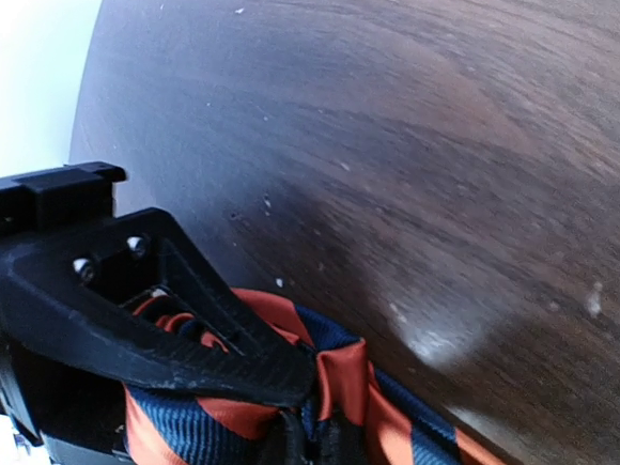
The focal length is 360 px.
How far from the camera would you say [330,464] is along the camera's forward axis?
64mm

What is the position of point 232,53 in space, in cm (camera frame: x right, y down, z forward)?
(-3.3, -7.7, 14.1)

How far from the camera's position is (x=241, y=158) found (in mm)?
136

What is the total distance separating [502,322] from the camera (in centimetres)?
6.9

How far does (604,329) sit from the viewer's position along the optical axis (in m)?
0.053

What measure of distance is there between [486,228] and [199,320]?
0.079 meters

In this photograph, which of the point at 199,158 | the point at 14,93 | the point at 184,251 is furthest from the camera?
the point at 14,93

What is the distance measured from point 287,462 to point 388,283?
0.163ft

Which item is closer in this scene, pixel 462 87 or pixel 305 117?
pixel 462 87

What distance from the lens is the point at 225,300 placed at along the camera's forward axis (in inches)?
3.93

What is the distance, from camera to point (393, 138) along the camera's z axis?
0.289ft

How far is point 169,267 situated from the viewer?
10.9cm

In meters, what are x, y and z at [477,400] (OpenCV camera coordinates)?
(0.039, 0.039, 0.073)

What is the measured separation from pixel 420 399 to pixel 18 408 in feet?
0.403

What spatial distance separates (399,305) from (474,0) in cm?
7.8

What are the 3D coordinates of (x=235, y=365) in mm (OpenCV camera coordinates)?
(-17, 31, 80)

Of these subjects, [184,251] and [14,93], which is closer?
[184,251]

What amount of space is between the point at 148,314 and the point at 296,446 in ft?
0.195

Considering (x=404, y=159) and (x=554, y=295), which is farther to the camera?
(x=404, y=159)

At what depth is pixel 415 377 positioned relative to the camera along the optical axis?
0.085m

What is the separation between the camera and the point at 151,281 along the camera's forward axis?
0.107 m

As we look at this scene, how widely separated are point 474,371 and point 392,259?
0.113ft

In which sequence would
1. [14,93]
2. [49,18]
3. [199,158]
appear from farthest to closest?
[14,93]
[49,18]
[199,158]
